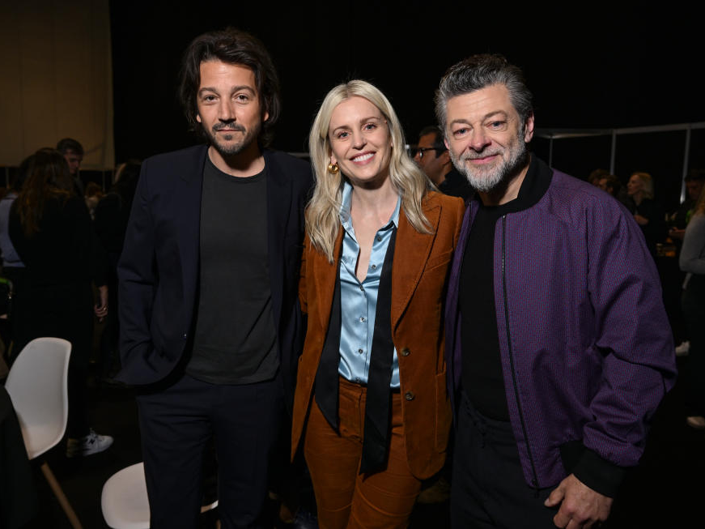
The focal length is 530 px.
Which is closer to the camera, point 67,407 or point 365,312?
point 365,312

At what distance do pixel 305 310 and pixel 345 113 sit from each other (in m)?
0.71

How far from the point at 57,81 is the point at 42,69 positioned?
0.36 m

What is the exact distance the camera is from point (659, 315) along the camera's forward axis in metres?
1.21

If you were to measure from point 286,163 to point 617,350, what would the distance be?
1.22 metres

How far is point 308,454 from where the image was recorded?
5.82 feet

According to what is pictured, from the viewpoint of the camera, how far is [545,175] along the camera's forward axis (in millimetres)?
1400

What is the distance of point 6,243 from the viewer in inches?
139

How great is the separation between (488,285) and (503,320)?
0.38ft

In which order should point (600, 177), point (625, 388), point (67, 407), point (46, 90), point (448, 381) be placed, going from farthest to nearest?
1. point (46, 90)
2. point (600, 177)
3. point (67, 407)
4. point (448, 381)
5. point (625, 388)

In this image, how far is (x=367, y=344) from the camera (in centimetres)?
164

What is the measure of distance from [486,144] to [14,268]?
3.36m

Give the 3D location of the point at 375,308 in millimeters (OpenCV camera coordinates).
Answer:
(70, 135, 1652)

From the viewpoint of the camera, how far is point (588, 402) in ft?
4.32

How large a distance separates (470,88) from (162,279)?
45.8 inches

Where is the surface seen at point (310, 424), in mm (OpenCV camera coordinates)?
(-138, 522, 1744)

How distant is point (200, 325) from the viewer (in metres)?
1.78

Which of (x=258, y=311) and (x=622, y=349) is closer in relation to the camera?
(x=622, y=349)

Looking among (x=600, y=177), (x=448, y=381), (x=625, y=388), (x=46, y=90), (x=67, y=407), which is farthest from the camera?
(x=46, y=90)

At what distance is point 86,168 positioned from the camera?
12.2 metres

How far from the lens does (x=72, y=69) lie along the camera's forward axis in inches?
467

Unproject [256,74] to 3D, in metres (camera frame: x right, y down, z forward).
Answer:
(-0.33, -0.65, 1.81)

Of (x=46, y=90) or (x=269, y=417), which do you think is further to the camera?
(x=46, y=90)
